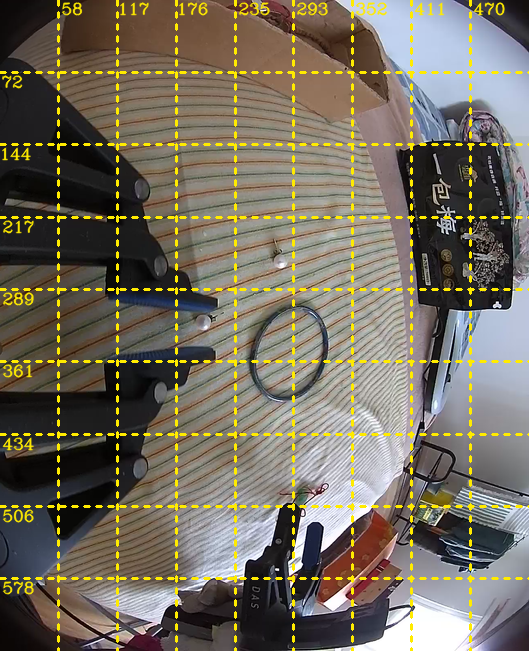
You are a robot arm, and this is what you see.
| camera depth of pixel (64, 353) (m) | 0.09 |
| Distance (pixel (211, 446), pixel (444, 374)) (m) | 0.40 |
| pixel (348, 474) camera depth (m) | 0.27 |
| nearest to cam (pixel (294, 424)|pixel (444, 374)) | pixel (294, 424) |
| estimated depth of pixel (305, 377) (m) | 0.19 |
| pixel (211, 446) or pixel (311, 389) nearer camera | pixel (211, 446) |
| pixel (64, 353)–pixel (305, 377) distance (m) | 0.17 |
